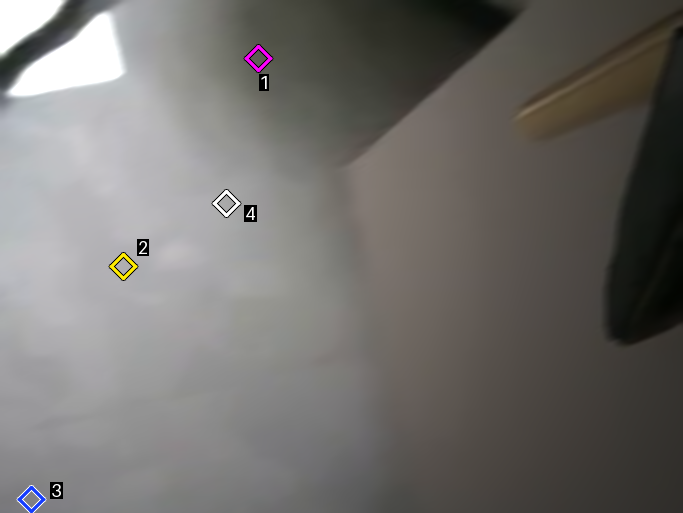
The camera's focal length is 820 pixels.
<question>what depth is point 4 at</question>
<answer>From the lens, point 4 is about 0.770 m away.</answer>
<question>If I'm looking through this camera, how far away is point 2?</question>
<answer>The range from the camera to point 2 is 0.758 m.</answer>
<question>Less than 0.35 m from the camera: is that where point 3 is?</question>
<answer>no</answer>
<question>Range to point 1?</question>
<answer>The camera is separated from point 1 by 0.782 m.</answer>
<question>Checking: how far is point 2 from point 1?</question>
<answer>Taking depth into account, point 2 and point 1 are 0.232 m apart.</answer>
